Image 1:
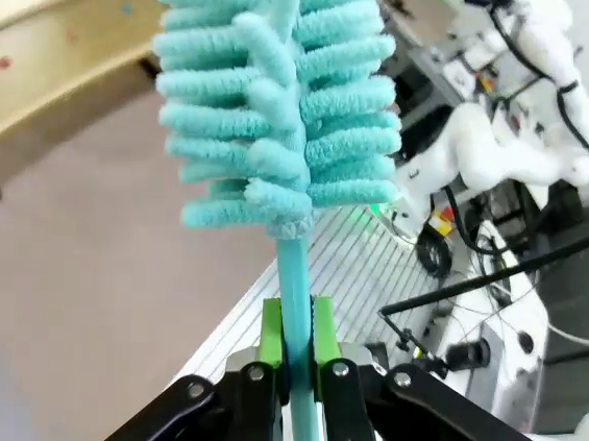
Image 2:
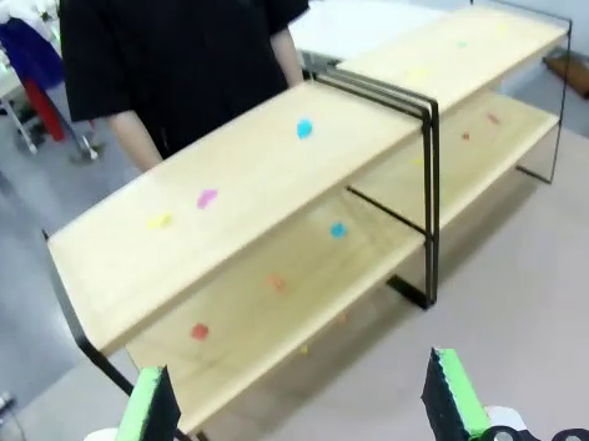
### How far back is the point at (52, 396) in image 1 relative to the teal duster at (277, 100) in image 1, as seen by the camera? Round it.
approx. 33 cm

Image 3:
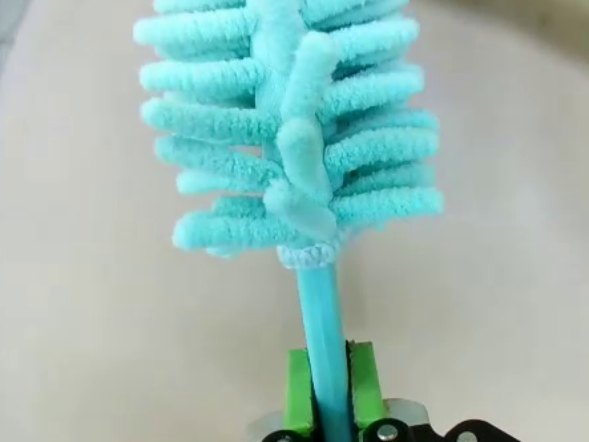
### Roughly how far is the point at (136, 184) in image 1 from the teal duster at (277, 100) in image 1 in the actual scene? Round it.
approx. 60 cm

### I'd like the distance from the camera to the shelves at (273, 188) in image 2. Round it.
approx. 47 cm

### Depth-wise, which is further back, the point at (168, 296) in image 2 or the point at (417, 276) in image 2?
the point at (417, 276) in image 2

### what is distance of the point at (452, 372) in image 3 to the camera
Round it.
approx. 23 cm

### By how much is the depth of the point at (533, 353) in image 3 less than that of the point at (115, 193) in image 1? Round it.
38 cm

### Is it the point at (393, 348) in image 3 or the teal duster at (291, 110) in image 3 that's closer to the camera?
the teal duster at (291, 110) in image 3

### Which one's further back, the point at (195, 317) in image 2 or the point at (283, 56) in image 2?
the point at (283, 56) in image 2

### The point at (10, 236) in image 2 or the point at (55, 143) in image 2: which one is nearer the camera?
the point at (10, 236) in image 2

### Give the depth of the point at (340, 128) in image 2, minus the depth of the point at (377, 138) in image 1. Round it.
43 cm

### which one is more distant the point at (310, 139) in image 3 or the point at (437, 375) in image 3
the point at (437, 375) in image 3

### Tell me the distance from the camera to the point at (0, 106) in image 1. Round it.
approx. 40 cm

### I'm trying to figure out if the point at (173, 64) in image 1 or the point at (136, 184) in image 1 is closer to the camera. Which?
the point at (173, 64) in image 1

